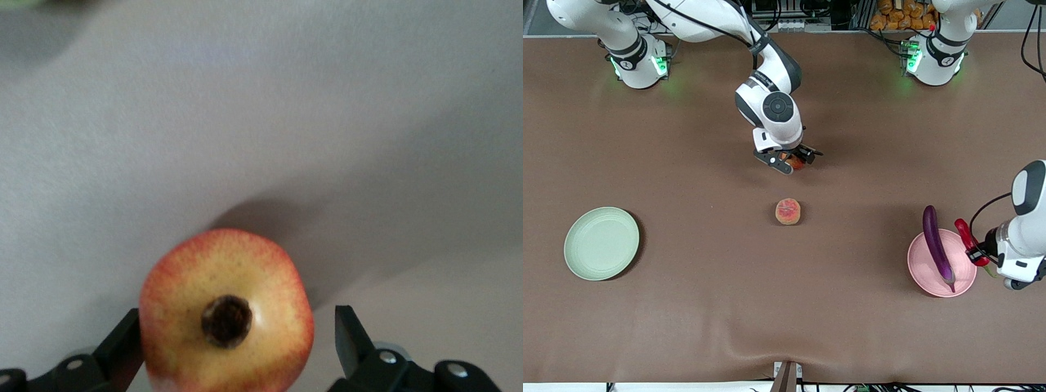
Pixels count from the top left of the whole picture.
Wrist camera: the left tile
How far are the pincers' tips from the round red-yellow fruit seen at [227, 318]? Use centimetres.
Answer: 5.9
